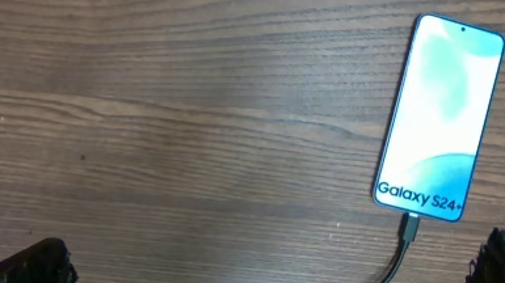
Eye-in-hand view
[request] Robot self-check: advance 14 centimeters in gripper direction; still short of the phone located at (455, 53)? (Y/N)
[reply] Y
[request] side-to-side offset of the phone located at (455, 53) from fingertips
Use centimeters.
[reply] 14.0 centimeters right
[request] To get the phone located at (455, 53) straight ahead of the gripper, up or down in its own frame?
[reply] down
